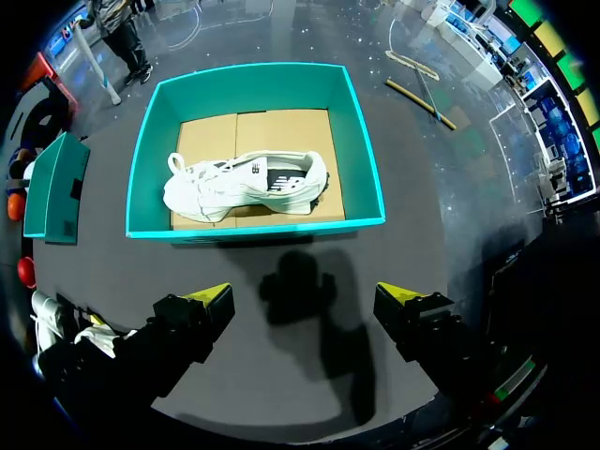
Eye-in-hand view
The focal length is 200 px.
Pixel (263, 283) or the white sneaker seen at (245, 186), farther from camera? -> pixel (263, 283)
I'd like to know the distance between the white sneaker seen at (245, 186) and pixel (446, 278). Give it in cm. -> around 51.5 cm
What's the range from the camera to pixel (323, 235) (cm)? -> around 37.7 cm
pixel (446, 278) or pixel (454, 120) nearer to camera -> pixel (446, 278)
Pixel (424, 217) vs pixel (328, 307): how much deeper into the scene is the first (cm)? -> around 6.2 cm
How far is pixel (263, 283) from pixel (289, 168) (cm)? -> around 21.3 cm
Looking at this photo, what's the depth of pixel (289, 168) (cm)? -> around 33.5 cm
